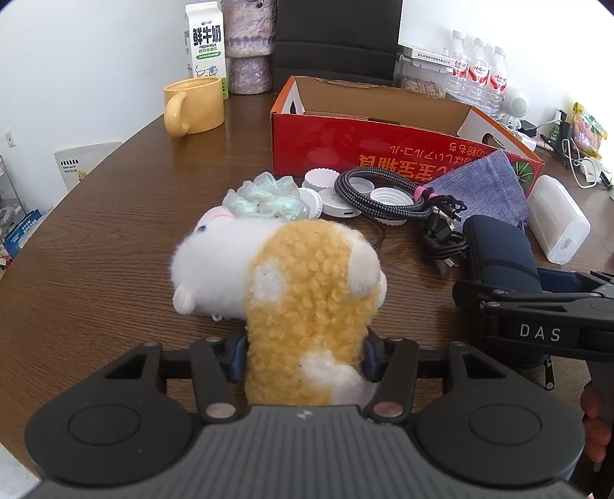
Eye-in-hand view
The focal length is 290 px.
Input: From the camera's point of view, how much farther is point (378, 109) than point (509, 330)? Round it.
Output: 31 cm
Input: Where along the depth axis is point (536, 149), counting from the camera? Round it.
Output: 53 cm
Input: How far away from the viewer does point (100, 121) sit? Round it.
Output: 71 cm
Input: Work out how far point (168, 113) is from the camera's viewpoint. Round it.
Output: 32 cm
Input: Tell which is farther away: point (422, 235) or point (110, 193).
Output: point (110, 193)
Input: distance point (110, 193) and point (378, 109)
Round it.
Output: 43 cm
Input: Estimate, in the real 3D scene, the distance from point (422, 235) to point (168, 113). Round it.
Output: 35 cm
